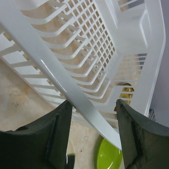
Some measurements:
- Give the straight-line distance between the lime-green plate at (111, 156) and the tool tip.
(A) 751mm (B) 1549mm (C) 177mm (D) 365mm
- D
